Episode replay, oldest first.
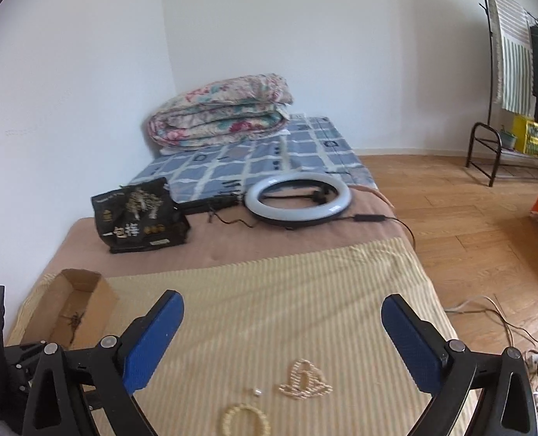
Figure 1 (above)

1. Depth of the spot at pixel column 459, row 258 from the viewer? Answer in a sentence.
The camera is 714 mm from the spot at pixel column 459, row 258.
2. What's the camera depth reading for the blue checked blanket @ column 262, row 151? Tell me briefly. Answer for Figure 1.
Somewhere near 982 mm.
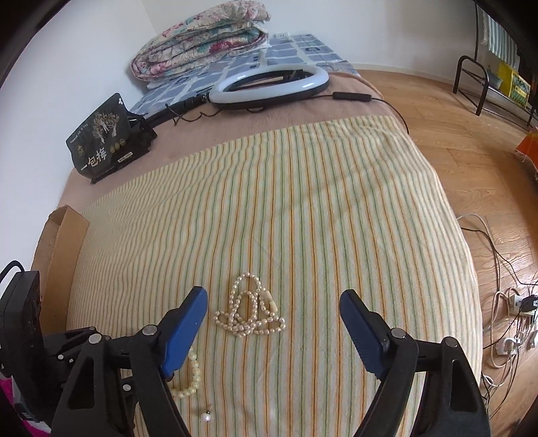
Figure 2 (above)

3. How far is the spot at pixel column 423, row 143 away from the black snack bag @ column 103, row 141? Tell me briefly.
Approximately 1061 mm.
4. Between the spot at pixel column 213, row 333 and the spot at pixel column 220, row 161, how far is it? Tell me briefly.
Estimated: 206 mm.
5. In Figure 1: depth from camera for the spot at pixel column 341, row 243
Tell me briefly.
Close to 434 mm.
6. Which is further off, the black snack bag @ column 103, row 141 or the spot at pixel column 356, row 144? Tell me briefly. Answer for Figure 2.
The black snack bag @ column 103, row 141.
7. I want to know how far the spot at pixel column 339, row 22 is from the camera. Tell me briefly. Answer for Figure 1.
1105 mm, roughly.
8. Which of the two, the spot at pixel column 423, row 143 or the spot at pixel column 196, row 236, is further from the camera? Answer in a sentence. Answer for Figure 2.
It would be the spot at pixel column 423, row 143.
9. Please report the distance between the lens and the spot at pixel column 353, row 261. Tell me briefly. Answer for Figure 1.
Around 388 mm.
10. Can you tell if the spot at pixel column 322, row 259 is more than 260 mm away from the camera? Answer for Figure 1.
yes
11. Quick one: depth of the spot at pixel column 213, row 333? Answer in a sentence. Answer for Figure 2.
The camera is 158 mm from the spot at pixel column 213, row 333.
